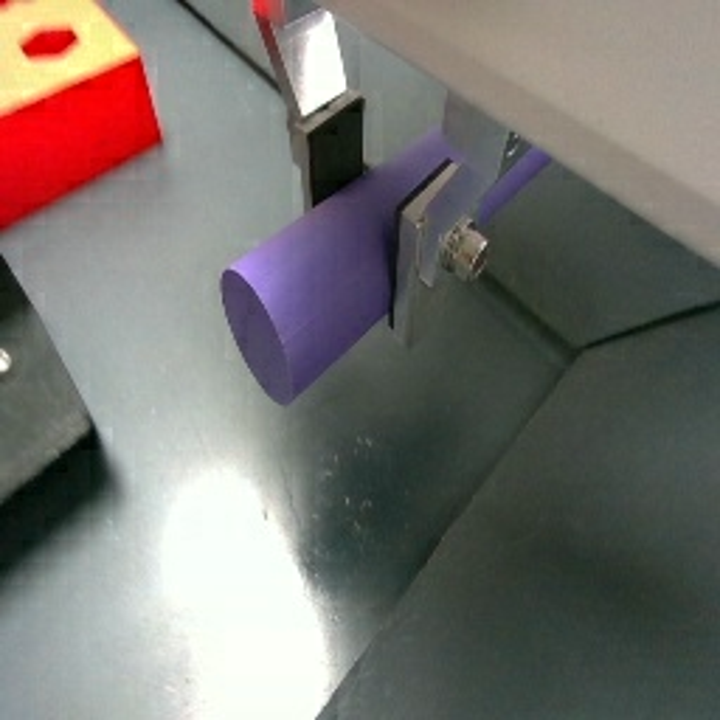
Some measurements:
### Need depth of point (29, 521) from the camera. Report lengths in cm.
19.2 cm

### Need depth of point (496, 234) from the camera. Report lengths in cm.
25.5 cm

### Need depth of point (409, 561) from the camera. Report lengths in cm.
19.1 cm

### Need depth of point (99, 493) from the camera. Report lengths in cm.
19.9 cm

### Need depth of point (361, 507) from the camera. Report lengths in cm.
20.1 cm

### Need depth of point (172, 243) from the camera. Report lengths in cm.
27.3 cm

